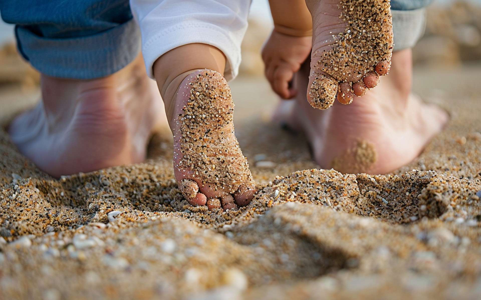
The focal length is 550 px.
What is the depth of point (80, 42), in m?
0.534
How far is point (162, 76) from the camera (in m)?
0.456
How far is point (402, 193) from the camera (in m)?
0.420
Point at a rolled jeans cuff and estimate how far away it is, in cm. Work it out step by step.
Pixel: (81, 52)
Opposite edges: (22, 54), (139, 49)
Apparent span = sqrt((139 - 22)^2 + (54 - 49)^2) = 117 px
Actual span: about 11.5 cm
Depth = focal length * actual span / apparent span = 550 * 11.5 / 117 = 54.1 cm
